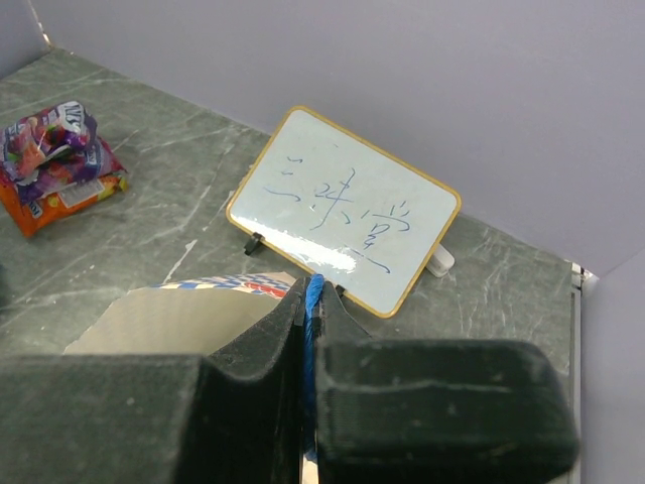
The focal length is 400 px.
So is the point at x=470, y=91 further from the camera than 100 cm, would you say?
no

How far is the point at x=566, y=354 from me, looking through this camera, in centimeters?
60.6 cm

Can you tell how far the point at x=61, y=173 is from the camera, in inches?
22.0 in

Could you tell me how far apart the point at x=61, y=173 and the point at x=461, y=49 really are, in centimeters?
58.2 cm

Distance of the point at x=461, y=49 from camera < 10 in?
no

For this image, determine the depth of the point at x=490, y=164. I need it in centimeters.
64.1 cm

